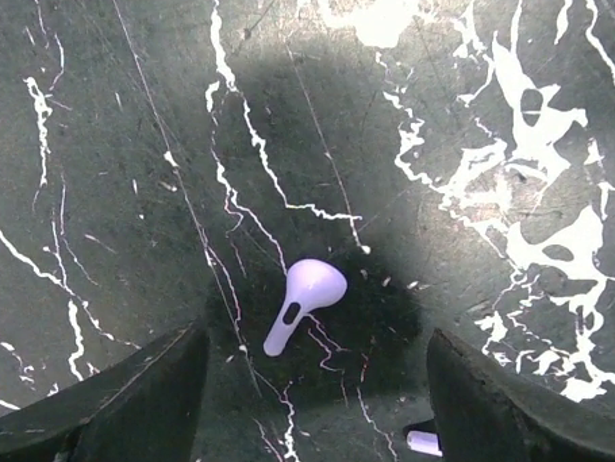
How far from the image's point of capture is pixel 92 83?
13.9cm

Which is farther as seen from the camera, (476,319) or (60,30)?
(476,319)

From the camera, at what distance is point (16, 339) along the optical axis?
15.8 cm

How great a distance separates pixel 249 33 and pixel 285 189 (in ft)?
0.133

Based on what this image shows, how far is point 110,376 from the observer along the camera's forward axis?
0.101m

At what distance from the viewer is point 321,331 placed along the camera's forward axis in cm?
15.8

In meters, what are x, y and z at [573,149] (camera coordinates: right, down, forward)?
(0.073, -0.022, 0.144)

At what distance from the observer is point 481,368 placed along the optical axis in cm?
10.4

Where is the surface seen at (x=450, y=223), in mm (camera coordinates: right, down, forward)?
(40, -2, 149)

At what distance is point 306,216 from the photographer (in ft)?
0.487

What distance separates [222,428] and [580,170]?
5.20 inches

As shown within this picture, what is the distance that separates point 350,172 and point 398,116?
0.019 metres

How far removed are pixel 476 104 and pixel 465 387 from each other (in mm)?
75

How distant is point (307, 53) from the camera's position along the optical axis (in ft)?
0.451

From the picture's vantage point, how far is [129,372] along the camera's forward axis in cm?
10.2

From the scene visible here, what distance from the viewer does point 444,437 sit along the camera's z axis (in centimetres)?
12.3

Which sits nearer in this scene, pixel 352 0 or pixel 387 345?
pixel 352 0

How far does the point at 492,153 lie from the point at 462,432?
0.075 metres

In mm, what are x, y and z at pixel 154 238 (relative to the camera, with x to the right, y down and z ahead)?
(-43, 2, 150)

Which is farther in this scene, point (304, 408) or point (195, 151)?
point (304, 408)
